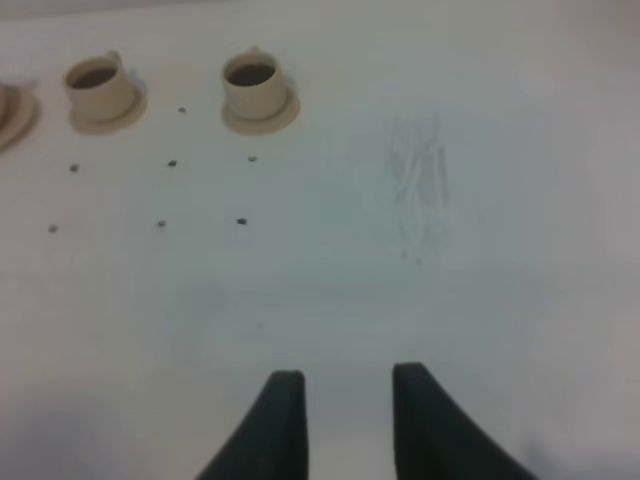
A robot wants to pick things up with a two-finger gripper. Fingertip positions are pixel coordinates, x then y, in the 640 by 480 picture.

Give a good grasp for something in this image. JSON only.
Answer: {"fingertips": [[215, 104], [297, 86]]}

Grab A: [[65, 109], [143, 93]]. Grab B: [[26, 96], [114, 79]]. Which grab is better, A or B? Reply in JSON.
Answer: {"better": "A", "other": "finger_hits_object"}

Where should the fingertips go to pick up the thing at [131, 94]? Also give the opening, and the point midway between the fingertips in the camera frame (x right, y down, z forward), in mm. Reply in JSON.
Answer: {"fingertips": [[63, 114], [144, 84]], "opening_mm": 78, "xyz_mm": [-203, -133, 575]}

